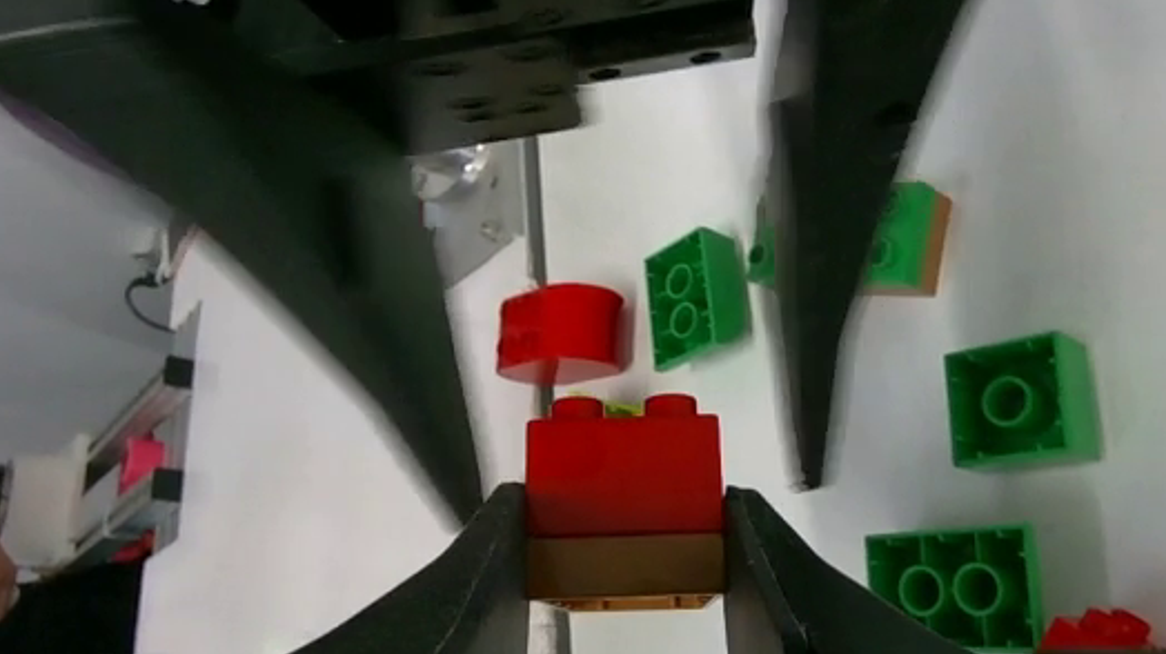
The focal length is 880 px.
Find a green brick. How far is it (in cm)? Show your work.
Location: (1020, 397)
Edge pixels: (1016, 340), (1028, 464)
Size in the image = sqrt((1028 - 1016)^2 + (464 - 340)^2) = 125 px
True size ≈ 3.3 cm
Depth = focal length * true size / size in the image = 880 * 3.3 / 125 = 23.2 cm
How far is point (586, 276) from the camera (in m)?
0.41
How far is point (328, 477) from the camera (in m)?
0.55
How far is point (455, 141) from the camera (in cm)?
17.7
